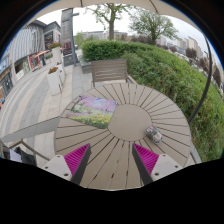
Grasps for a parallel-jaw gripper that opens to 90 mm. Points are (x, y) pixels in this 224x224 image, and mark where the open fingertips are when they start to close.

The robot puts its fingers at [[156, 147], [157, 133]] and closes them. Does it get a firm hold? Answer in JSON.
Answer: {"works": false, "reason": "finger_hits_object"}

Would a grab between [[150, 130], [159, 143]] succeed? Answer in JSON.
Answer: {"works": false, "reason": "finger_hits_object"}

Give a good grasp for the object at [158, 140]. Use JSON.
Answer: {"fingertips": [[149, 142], [163, 137]]}

